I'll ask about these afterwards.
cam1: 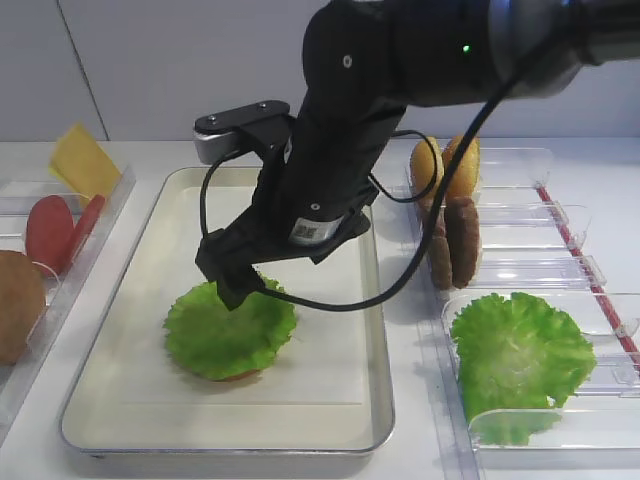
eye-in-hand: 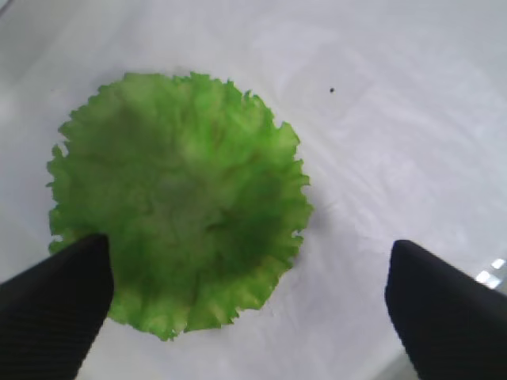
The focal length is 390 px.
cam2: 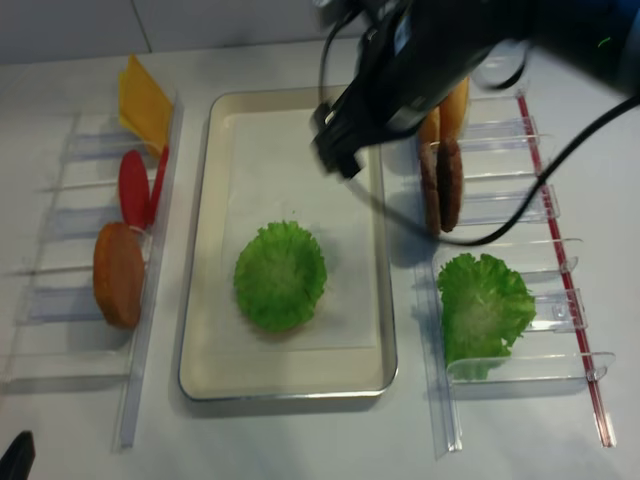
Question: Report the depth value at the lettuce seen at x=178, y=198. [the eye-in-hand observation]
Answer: 16.9 cm

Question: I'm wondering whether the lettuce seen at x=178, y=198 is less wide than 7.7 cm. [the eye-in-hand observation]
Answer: no

